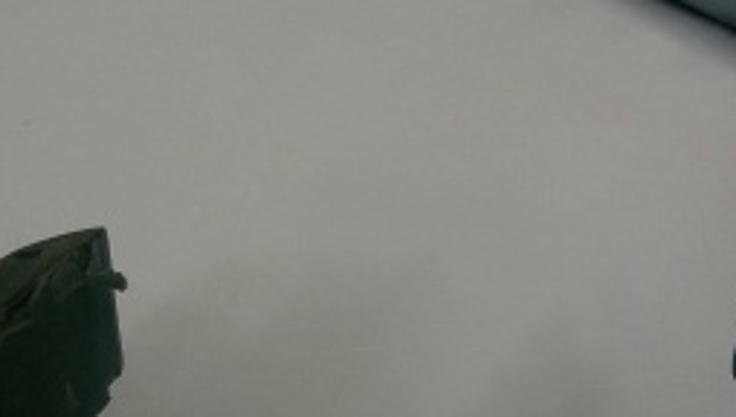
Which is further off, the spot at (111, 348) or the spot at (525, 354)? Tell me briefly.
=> The spot at (525, 354) is the more distant one.
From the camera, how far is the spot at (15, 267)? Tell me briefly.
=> Looks like 77 mm.
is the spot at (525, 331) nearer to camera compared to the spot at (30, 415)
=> Nope.
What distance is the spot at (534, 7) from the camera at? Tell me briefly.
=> It's 256 mm away.
